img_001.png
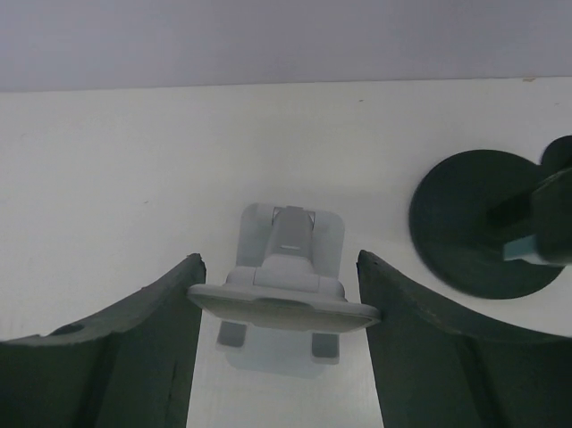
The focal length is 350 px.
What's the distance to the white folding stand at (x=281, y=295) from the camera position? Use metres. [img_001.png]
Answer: About 0.097 metres
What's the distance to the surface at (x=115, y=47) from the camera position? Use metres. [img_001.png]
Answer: About 0.282 metres
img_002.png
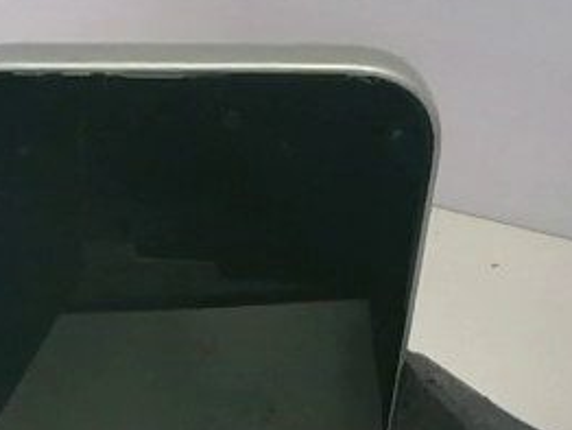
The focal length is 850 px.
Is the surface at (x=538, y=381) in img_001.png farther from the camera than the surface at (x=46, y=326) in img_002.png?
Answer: No
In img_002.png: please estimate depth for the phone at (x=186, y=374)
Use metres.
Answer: About 0.136 metres
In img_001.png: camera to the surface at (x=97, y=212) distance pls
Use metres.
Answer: About 0.301 metres
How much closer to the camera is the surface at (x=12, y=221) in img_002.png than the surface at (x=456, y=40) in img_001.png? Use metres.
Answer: 0.135 metres
